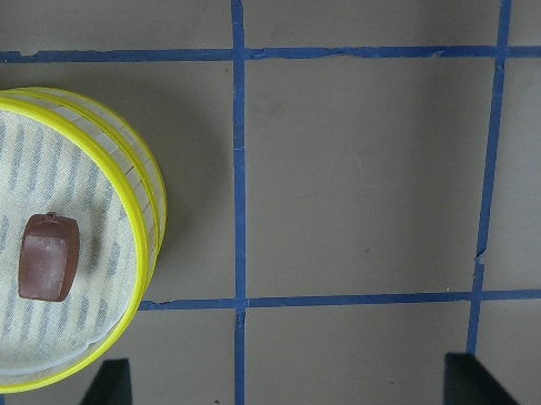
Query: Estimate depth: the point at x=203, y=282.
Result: 50.0 centimeters.
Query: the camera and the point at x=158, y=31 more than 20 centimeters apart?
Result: Yes.
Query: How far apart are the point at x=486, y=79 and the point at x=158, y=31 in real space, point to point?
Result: 29.6 centimeters.
